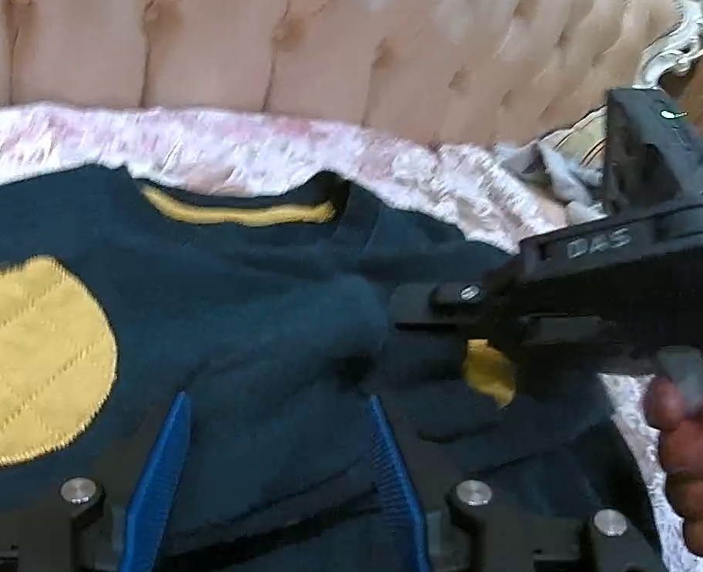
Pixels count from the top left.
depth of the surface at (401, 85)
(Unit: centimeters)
Somewhere near 52.7 cm.
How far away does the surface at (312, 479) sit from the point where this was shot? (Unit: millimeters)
It's roughly 135 mm from the lens.
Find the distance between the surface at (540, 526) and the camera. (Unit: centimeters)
7.2 cm.
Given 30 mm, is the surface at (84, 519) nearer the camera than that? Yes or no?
no
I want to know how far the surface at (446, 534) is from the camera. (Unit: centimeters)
7.0 cm.
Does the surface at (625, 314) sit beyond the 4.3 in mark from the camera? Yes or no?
yes
